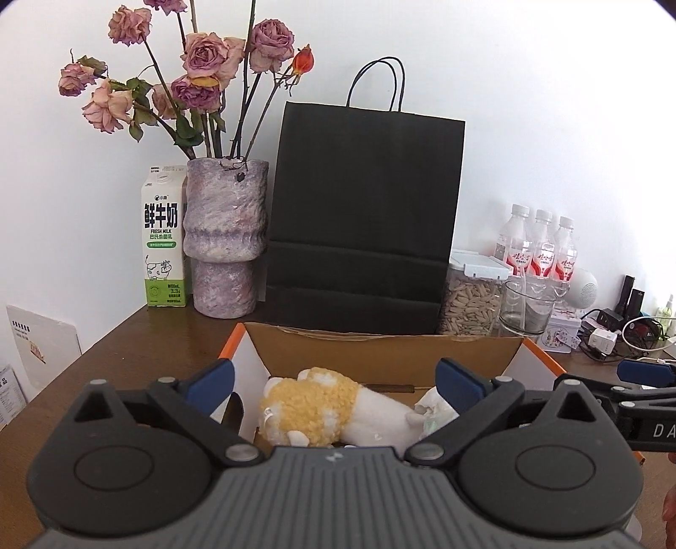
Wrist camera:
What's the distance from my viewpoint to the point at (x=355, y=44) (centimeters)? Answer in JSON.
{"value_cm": 43.5}
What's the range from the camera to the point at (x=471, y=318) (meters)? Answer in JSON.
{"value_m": 0.461}
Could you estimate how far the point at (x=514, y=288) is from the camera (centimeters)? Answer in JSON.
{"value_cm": 43.4}
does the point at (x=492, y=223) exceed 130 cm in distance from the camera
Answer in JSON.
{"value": false}
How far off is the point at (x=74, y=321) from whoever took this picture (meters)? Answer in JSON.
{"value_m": 0.616}
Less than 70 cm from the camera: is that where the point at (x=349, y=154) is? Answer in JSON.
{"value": true}
